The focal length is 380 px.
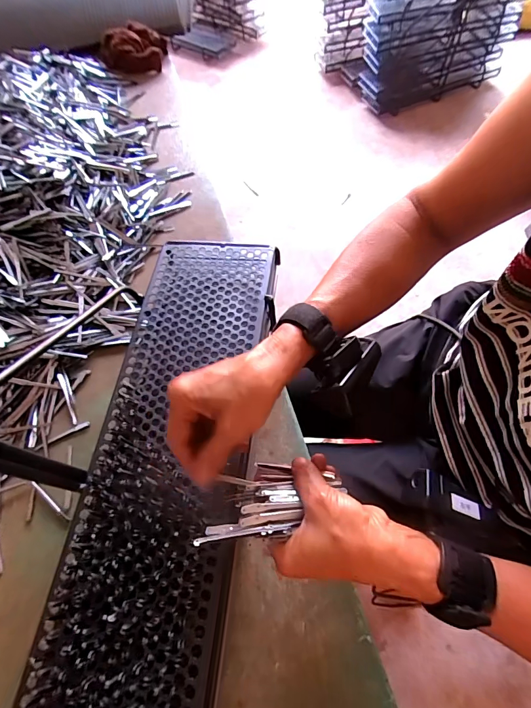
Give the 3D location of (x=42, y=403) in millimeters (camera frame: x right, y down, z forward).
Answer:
(-269, 60, 456)

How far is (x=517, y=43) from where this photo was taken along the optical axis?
151.0 centimetres

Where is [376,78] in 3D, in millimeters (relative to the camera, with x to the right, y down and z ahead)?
(406, -1006, 1381)

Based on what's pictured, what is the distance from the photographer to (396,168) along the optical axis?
1450mm

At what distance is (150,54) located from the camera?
728 millimetres

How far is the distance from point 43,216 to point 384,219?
0.459 meters

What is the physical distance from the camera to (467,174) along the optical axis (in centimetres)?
27.9

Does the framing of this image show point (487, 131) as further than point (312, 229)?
No

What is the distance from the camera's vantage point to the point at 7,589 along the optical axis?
0.380 m

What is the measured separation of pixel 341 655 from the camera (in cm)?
33.0

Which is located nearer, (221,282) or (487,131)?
(487,131)

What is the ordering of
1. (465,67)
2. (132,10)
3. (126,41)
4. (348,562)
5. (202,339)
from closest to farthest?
1. (348,562)
2. (202,339)
3. (126,41)
4. (132,10)
5. (465,67)

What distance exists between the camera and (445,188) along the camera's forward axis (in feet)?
0.969

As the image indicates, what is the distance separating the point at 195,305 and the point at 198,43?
1.792 m

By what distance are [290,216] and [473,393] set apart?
45.61 inches

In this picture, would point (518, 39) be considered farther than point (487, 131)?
Yes

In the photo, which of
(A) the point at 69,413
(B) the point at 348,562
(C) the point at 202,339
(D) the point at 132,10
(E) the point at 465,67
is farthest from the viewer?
(E) the point at 465,67

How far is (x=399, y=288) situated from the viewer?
1.150 feet

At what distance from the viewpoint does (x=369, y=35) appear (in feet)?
4.611

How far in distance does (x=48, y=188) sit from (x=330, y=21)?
1.555 metres

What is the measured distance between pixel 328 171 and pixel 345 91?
1.552 feet

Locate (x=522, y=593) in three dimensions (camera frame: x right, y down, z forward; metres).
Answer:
(0.166, 0.155, 0.244)

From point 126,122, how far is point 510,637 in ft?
2.810
